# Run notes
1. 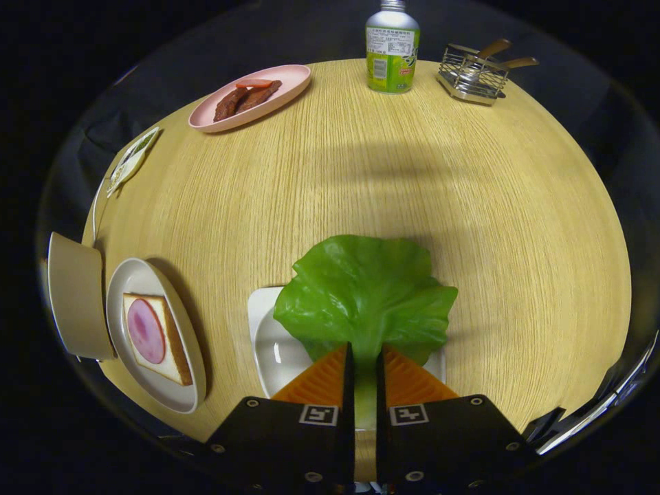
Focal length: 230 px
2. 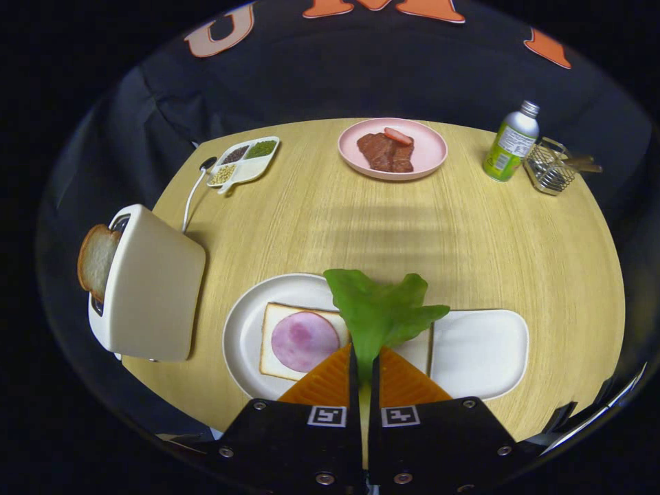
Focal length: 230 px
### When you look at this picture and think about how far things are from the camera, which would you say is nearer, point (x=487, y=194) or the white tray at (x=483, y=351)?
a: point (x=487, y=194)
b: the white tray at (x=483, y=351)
b

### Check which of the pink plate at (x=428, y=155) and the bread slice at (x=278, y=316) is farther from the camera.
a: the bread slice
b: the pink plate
b

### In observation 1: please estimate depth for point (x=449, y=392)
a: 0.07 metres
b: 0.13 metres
a

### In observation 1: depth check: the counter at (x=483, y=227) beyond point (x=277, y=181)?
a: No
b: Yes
a

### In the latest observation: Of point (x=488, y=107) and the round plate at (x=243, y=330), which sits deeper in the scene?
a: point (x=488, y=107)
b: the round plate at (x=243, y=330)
a

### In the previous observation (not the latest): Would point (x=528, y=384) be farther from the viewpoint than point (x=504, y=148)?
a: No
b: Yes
a

